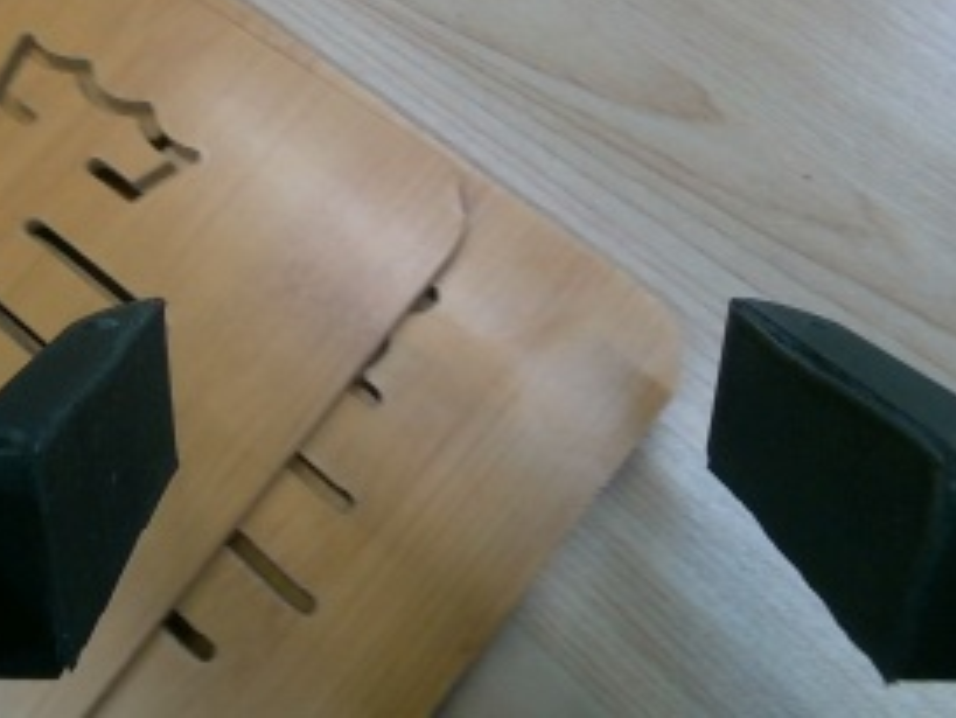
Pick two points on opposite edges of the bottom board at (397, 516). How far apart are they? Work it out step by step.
Actual span ≈ 3.9 cm
Opposite edges: (306, 455), (518, 598)
Apparent span = √((518 - 306)² + (598 - 455)²) = 256 px
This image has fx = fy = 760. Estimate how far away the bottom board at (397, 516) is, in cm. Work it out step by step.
Distance from the camera = focal length · actual span / apparent span = 760 · 3.9 / 256 = 11.6 cm
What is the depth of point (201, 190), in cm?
13.7
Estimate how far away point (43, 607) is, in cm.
6.5
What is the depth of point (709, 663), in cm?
11.4
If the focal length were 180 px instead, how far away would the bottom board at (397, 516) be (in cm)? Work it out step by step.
Distance from the camera = focal length · actual span / apparent span = 180 · 3.9 / 256 = 2.7 cm
